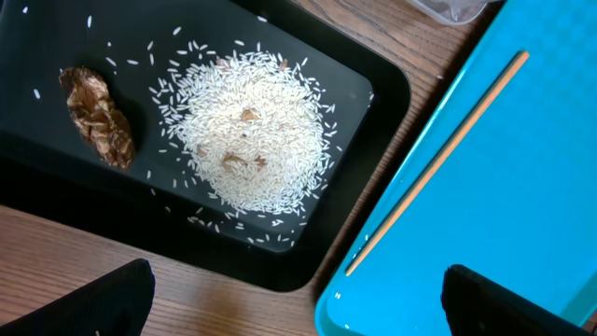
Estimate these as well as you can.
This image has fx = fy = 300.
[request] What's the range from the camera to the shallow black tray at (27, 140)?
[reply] 21.0 cm
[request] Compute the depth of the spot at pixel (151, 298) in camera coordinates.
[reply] 9.5 cm
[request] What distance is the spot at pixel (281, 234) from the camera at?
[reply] 26.3 cm
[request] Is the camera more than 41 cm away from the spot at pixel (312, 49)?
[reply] no
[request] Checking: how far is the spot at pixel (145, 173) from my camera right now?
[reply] 22.9 cm
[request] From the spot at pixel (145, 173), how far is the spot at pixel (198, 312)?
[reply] 13.6 cm
